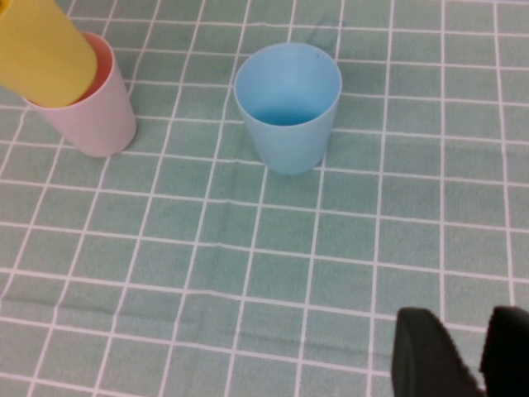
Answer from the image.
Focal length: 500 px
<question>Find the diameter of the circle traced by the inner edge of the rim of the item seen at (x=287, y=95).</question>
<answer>approximately 7.2 cm</answer>
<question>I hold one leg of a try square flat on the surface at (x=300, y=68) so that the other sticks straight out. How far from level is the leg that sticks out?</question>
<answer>approximately 12°</answer>
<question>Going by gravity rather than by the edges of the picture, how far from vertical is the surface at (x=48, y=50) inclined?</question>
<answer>approximately 5°</answer>
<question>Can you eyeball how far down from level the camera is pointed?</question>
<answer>approximately 63°</answer>
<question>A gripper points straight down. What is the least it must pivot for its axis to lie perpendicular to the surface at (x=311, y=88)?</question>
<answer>approximately 77°</answer>
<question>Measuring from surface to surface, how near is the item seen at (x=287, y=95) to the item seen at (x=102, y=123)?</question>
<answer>approximately 9.3 cm</answer>
